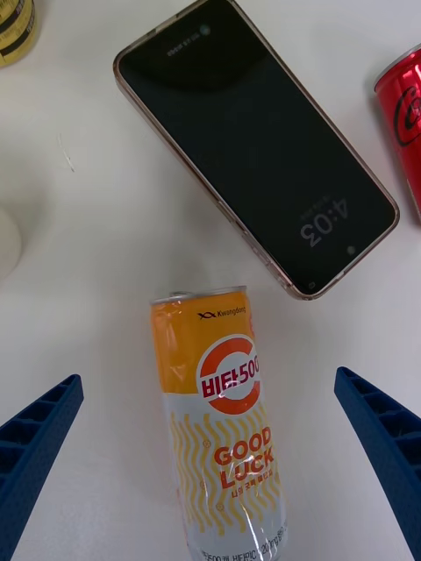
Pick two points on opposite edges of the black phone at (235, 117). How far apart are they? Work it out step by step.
Actual size ≈ 16.1 cm
Edge pixels: (162, 26), (354, 264)
Size in pixels = √((354 − 162)² + (264 − 26)²) = 306 px
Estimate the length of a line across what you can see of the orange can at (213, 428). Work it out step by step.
Actual size ≈ 4.8 cm
Edge pixels: (170, 436), (267, 419)
Size in pixels = √((267 − 170)² + (436 − 419)²) = 98 px
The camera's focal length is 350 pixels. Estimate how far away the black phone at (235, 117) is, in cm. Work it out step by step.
Depth = focal length × actual size / size in pixels = 350 × 16.1 / 306 = 18.4 cm
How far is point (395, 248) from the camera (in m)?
0.230
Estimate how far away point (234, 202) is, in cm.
17.6
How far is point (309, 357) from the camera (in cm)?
21.8
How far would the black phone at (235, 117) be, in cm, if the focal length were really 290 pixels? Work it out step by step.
Depth = focal length × actual size / size in pixels = 290 × 16.1 / 306 = 15.3 cm
